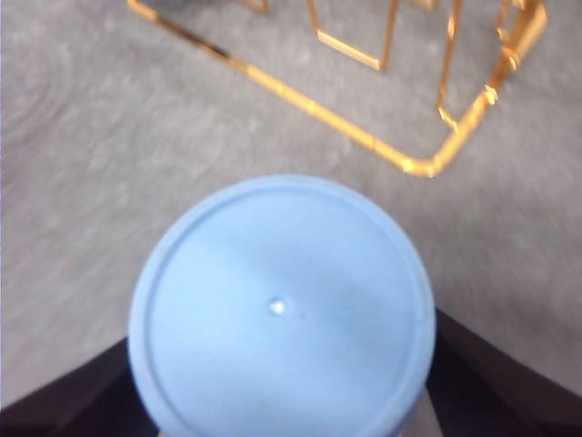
The surface at (480, 158) and the surface at (150, 223) sit about 17cm from each other.
The surface at (530, 244) lies at roughly 19cm from the camera.
The surface at (480, 158) appears at a camera distance of 20cm.
